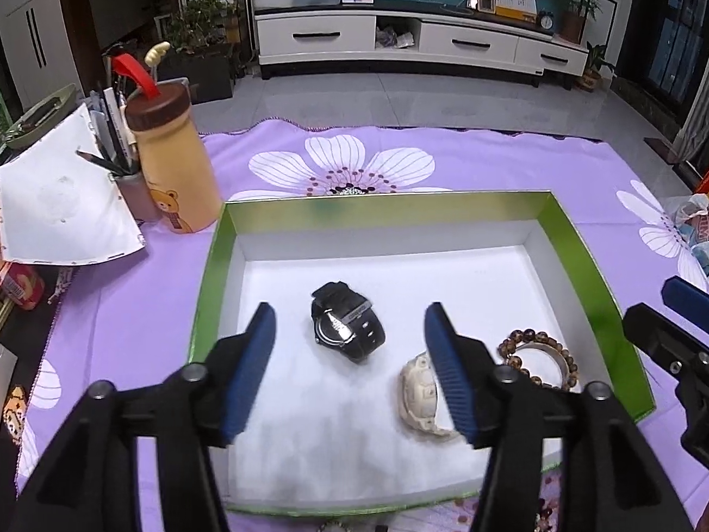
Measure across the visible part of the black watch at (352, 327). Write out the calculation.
True span ≈ 4.9 cm
Opposite edges: (313, 300), (378, 345)
Span in the image = √((378 − 313)² + (345 − 300)²) = 79 px
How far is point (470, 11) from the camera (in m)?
1.546
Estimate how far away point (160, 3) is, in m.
2.593
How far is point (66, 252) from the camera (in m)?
0.216
